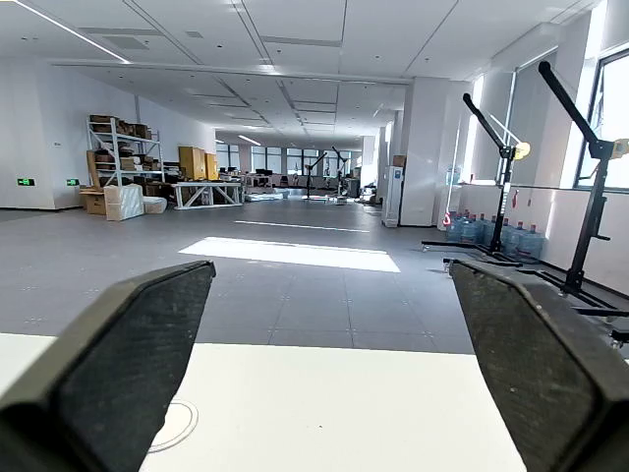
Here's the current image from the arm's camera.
Query: Quick one: depth of the point at [172, 334], in cm? No need to be exact.
Result: Approximately 7 cm
Query: What's the straight distance from the point at [172, 334] over to the point at [514, 340], in cm? No need to be exact.
Result: Approximately 8 cm
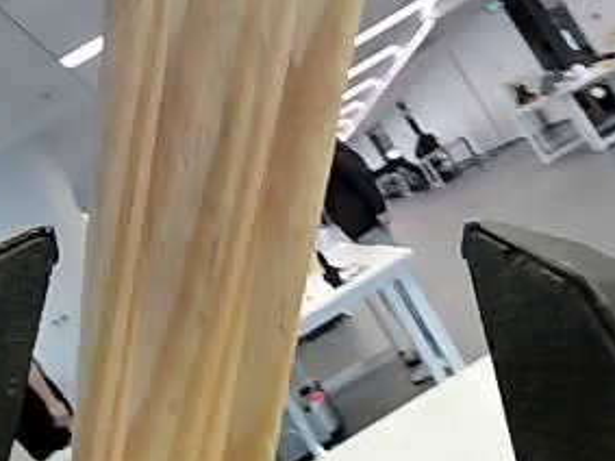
Query: Quick one: depth of the point at [248, 438], in cm? No need to be exact.
Result: Approximately 9 cm
Query: What's the straight distance from the point at [261, 38] over to the point at [177, 340], in cm? No need to be exact.
Result: Approximately 4 cm
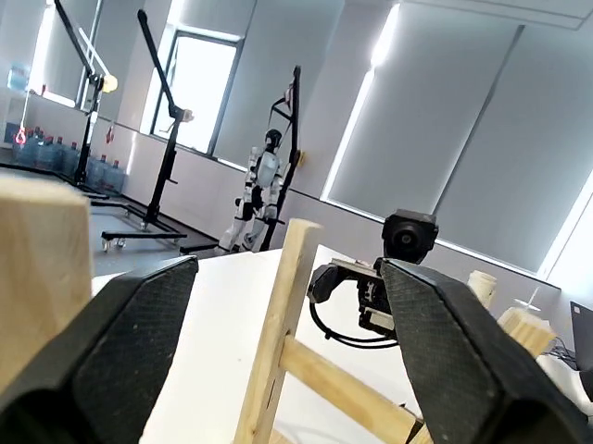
Query: Quick one: depth of the point at [441, 291], in cm? No need to be exact.
Result: Approximately 7 cm
Query: What's the straight distance from the point at [149, 369] over to the point at [265, 380], in cm? No need to be exact.
Result: Approximately 14 cm
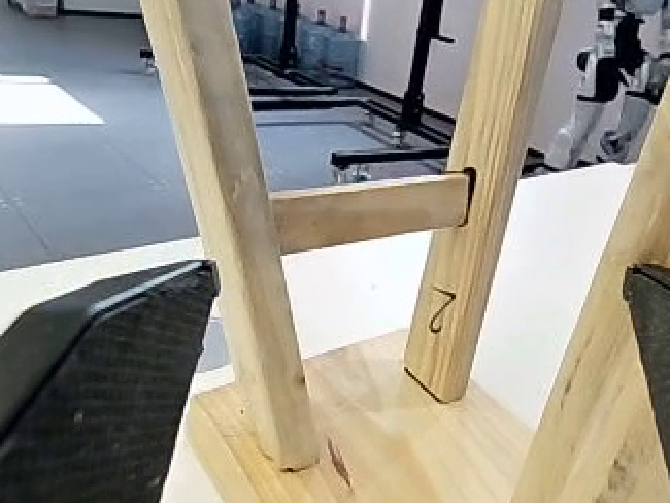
Query: Quick one: depth of the point at [271, 392], in cm? No need to be exact.
Result: Approximately 25 cm
Query: What's the straight distance from the point at [225, 200] over to the point at [508, 161], in cm? No need to be exact.
Result: Approximately 12 cm
